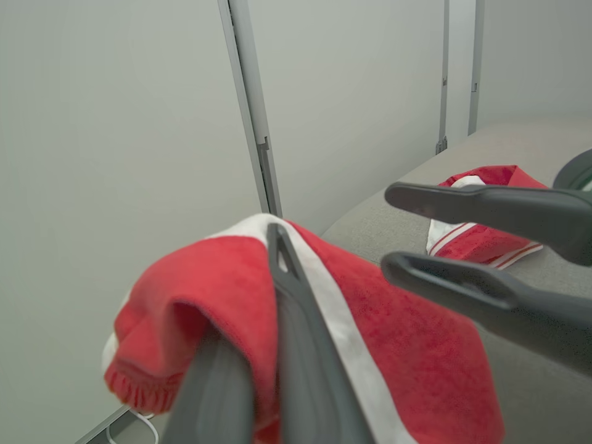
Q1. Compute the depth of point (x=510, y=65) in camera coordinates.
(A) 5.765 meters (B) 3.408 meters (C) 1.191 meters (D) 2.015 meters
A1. C

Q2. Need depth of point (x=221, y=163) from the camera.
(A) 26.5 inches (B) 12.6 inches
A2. A

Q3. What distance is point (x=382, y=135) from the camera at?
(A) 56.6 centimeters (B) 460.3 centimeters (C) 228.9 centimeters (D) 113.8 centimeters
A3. D

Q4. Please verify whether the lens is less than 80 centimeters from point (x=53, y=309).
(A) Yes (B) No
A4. A

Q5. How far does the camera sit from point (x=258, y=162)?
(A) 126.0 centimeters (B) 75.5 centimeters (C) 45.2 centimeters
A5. B

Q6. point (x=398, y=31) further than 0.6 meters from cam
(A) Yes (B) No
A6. A

